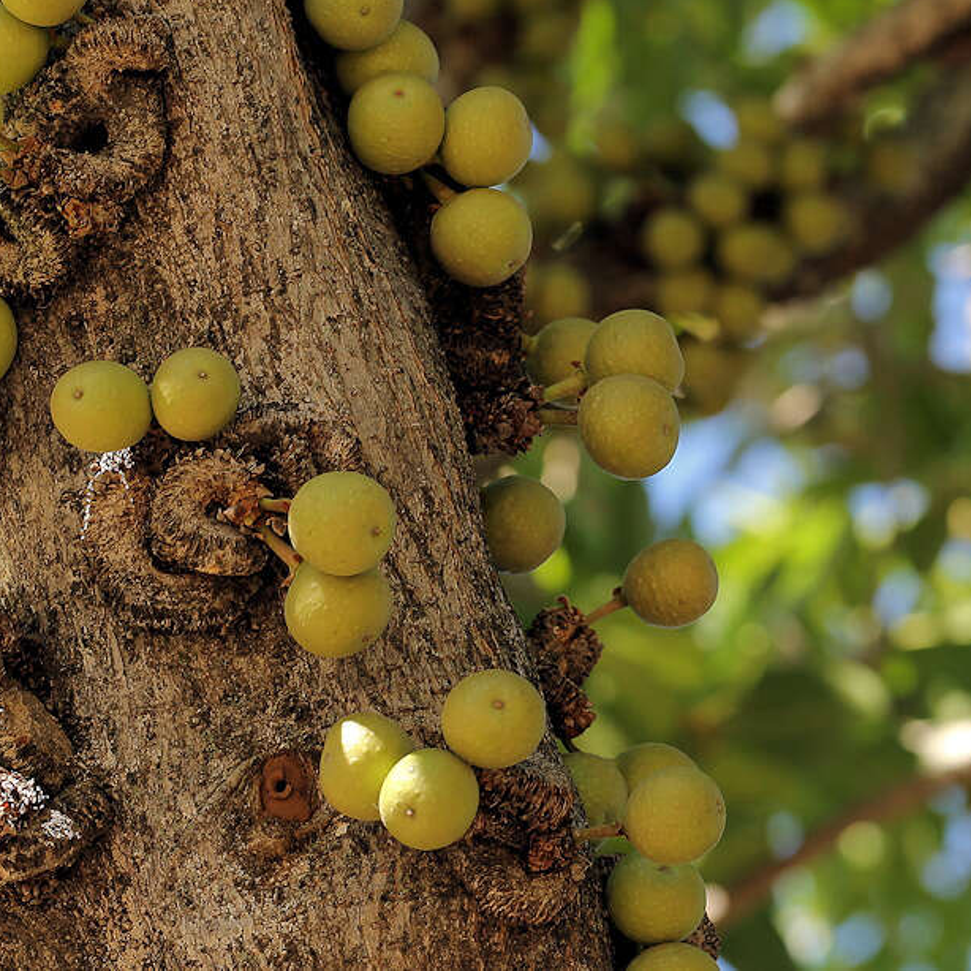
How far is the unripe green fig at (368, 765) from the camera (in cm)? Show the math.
Endpoints: (385, 717), (338, 813)
Physical span ≈ 2.7 cm
Apparent span = √((385 − 338)² + (813 − 717)²) = 107 px
Focal length ≈ 5070 px
Distance = focal length × physical span ÷ apparent span = 5070 × 2.7 ÷ 107 = 127.9 cm
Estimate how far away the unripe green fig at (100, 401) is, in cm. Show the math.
Endpoints: (49, 406), (151, 406)
Physical span ≈ 2.6 cm
Apparent span = 151 − 49 = 102 px
Distance = focal length × physical span ÷ apparent span = 5070 × 2.6 ÷ 102 = 129.2 cm
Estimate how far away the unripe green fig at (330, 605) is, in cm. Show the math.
Endpoints: (283, 611), (392, 611)
Physical span ≈ 2.8 cm
Apparent span = 392 − 283 = 109 px
Distance = focal length × physical span ÷ apparent span = 5070 × 2.8 ÷ 109 = 130.2 cm
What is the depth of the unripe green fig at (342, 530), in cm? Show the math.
Endpoints: (287, 524), (396, 524)
Physical span ≈ 2.8 cm
Apparent span = 396 − 287 = 109 px
Distance = focal length × physical span ÷ apparent span = 5070 × 2.8 ÷ 109 = 130.2 cm
